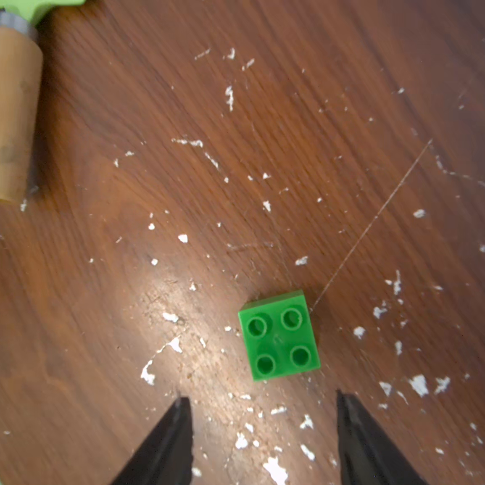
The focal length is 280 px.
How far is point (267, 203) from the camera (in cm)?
14.9
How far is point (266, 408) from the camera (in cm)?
14.9
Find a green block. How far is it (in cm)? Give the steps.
Pixel: (274, 319)
Edges: (270, 298), (287, 374)
Apparent span = √((287 − 270)² + (374 − 298)²) = 78 px
Actual span ≈ 3.3 cm
Depth = focal length × actual span / apparent span = 280 × 3.3 / 78 = 11.8 cm
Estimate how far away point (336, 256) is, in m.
0.145
